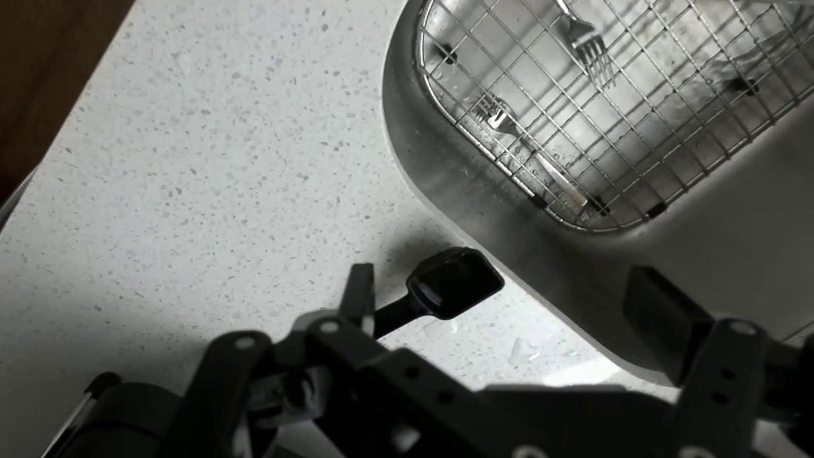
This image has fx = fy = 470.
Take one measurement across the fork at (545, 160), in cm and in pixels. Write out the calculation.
True size ~ 17.4 cm
Edge pixels: (480, 98), (587, 200)
Size in pixels = sqrt((587 - 480)**2 + (200 - 98)**2) = 148 px
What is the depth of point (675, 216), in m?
0.542
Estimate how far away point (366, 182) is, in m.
0.288
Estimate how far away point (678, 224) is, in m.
0.535
